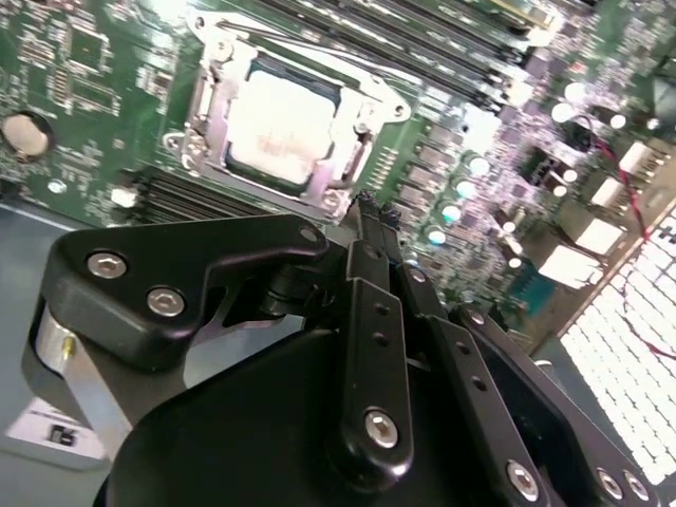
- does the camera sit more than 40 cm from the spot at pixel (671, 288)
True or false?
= false
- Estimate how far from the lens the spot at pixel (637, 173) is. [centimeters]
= 18.7
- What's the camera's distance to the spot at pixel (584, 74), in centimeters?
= 18.2
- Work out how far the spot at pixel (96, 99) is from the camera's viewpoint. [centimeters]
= 19.5
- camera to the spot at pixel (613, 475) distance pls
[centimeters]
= 7.8
